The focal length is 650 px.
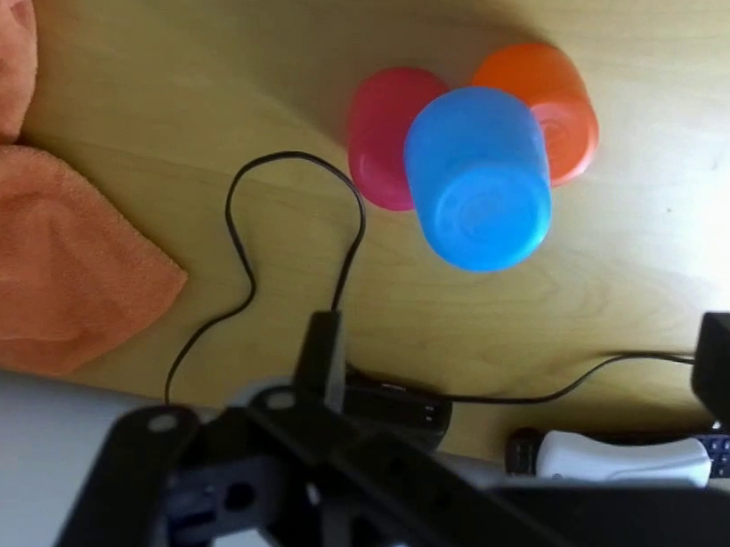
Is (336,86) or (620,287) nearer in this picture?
(336,86)

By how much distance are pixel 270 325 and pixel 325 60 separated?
21.1 centimetres

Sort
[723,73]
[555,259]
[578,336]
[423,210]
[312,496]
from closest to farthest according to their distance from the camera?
[312,496] → [423,210] → [723,73] → [555,259] → [578,336]

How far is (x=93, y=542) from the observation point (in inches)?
3.31

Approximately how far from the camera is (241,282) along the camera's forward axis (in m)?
0.50

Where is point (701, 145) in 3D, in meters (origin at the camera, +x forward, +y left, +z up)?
(0.424, -0.223, 0.085)

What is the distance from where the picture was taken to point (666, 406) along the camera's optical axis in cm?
53.3

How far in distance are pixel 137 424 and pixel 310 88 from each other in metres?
0.35

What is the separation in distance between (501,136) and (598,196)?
0.650 feet

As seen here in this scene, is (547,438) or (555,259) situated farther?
(547,438)

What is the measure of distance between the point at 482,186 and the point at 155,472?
20.1cm

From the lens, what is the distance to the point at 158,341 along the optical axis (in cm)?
53.7

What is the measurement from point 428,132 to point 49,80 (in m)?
0.28

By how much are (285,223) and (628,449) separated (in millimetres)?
321

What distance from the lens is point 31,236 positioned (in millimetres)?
448

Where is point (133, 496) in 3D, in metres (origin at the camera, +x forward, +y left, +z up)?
(0.091, 0.032, -0.031)

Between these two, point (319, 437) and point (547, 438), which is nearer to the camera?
point (319, 437)

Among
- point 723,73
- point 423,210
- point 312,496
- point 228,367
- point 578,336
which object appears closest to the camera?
point 312,496

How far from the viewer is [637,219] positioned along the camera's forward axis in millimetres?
453

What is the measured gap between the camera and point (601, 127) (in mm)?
423

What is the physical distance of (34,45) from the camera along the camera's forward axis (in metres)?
0.41

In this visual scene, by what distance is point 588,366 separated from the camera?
0.52 metres

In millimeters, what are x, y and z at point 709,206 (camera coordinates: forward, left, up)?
(444, -240, 47)
